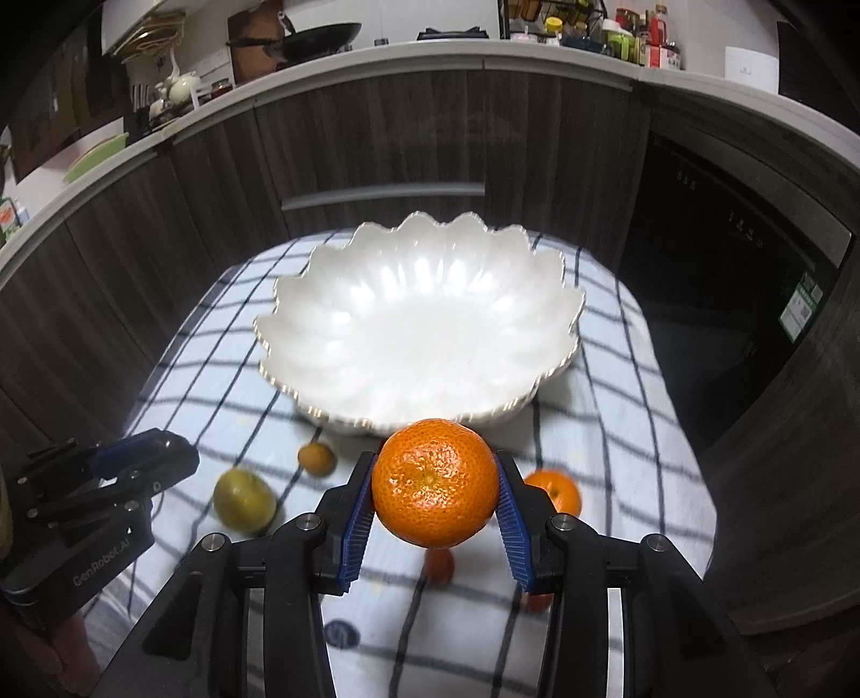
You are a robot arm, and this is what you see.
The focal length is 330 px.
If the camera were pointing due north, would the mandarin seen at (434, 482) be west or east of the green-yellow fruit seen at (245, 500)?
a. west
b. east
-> b.
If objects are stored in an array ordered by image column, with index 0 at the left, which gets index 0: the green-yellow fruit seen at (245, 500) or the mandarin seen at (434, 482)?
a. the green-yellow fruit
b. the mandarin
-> a.
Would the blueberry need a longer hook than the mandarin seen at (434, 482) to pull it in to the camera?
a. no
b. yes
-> b.
